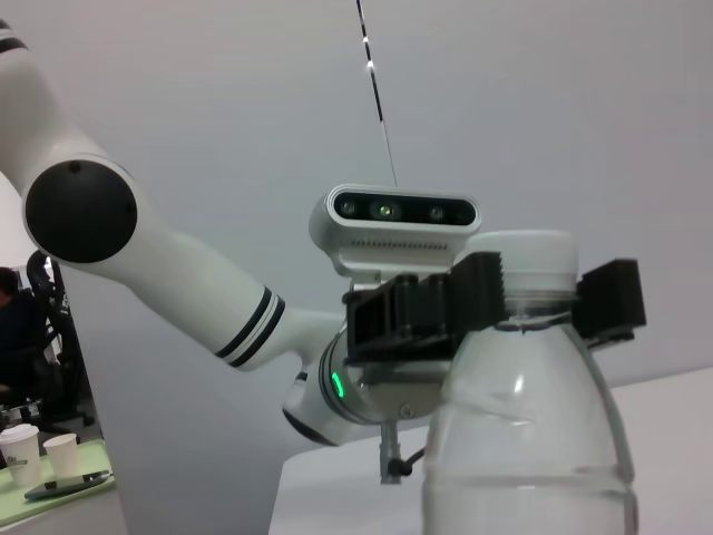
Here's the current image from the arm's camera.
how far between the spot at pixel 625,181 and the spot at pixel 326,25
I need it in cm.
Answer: They're about 40 centimeters apart.
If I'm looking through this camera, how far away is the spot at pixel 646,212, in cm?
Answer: 82 centimeters.
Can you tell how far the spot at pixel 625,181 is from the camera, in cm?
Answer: 82 centimeters, roughly.
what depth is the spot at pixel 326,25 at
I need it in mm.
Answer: The spot at pixel 326,25 sits about 793 millimeters away.
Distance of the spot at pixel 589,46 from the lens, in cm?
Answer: 80 centimeters or so.
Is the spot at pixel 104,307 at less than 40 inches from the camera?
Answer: yes
